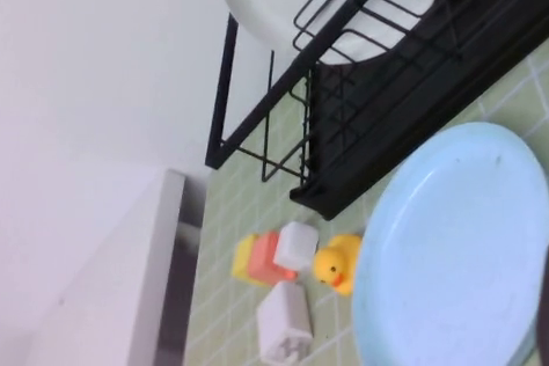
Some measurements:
Which way, left or right, should the plate @ (463, 224) be dragged across the image to reach the yellow duck? left
The yellow duck narrower than 6 cm? yes
